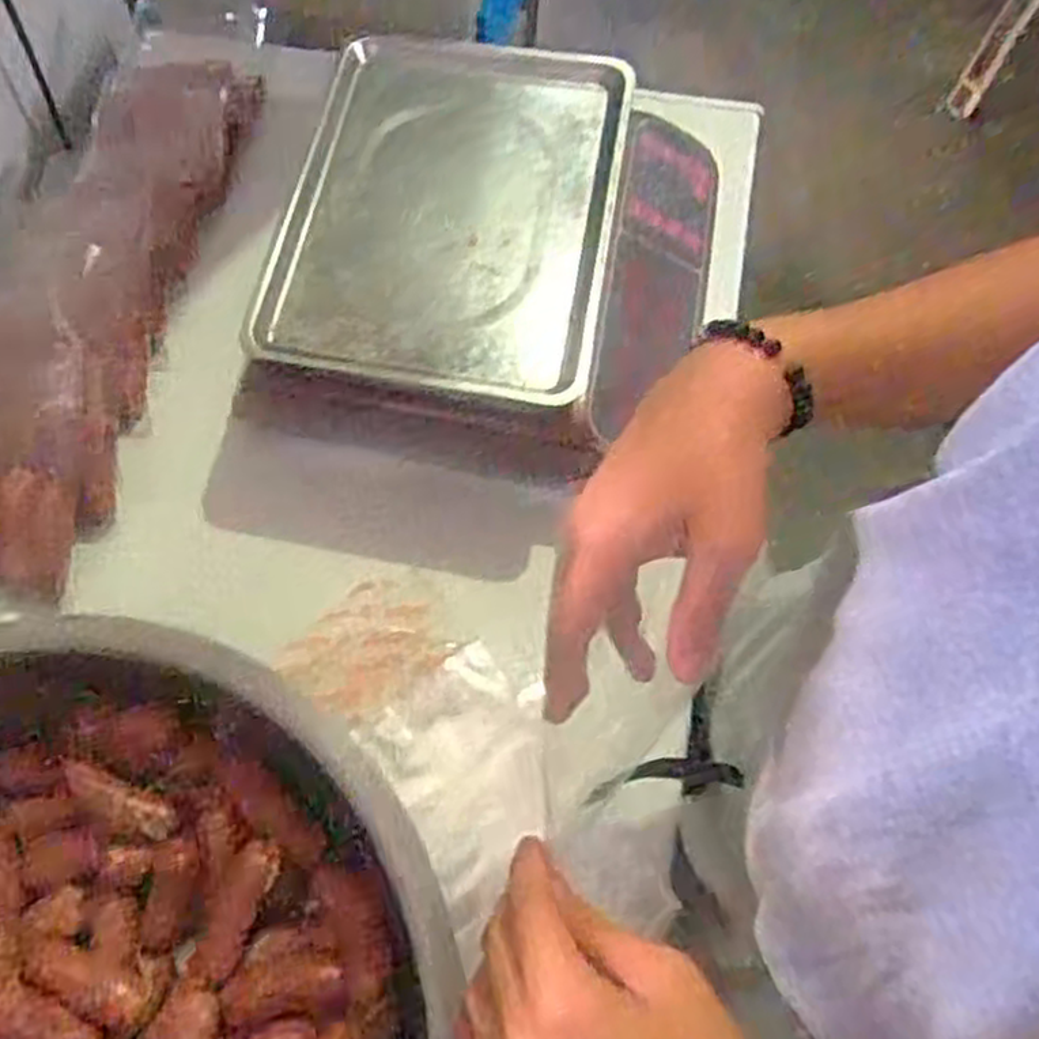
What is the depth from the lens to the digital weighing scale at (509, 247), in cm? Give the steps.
Edges: (263, 265), (711, 265)
Real size parallel to the image plane ≈ 34.3 cm
Size in the image = 711 - 263 = 448 px
Focal length ≈ 1000 px
Depth = focal length · real size / size in the image = 1000 · 34.3 / 448 = 76.6 cm
